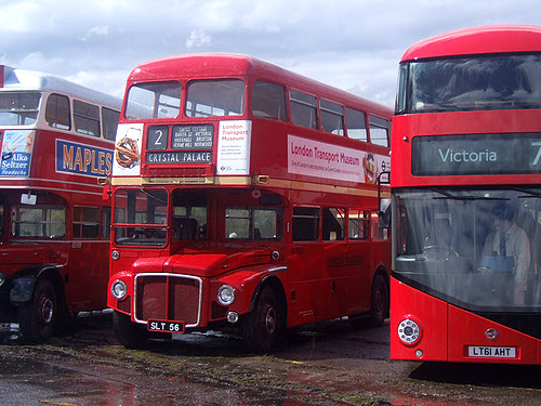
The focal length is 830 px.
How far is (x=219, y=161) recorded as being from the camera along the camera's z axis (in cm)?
1206

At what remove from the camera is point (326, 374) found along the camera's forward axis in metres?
10.4

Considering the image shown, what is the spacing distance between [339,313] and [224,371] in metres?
4.45

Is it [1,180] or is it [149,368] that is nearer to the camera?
[149,368]

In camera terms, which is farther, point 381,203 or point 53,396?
point 381,203

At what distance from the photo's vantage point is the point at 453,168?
31.1 feet

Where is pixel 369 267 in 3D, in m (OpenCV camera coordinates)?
(1.89, 1.24, 15.94)

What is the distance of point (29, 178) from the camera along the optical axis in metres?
13.5

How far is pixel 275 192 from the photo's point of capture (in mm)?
12462

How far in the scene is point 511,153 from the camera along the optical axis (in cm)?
935

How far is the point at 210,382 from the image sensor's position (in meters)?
9.74

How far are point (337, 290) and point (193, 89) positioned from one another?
4468 mm

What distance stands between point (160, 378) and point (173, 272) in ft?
6.42

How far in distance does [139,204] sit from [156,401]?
4480 mm

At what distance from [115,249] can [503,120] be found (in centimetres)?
615

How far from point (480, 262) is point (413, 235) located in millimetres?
807

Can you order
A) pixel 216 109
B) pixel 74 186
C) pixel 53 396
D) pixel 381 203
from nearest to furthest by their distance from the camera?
pixel 53 396 < pixel 381 203 < pixel 216 109 < pixel 74 186

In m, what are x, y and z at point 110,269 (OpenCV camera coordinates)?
(-2.42, 1.00, 12.60)

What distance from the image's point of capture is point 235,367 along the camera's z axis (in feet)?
35.5

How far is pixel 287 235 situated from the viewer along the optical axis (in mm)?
12784

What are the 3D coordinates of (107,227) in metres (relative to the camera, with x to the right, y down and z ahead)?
(-3.13, 0.48, 15.98)

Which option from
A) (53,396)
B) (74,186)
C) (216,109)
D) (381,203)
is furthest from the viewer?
(74,186)
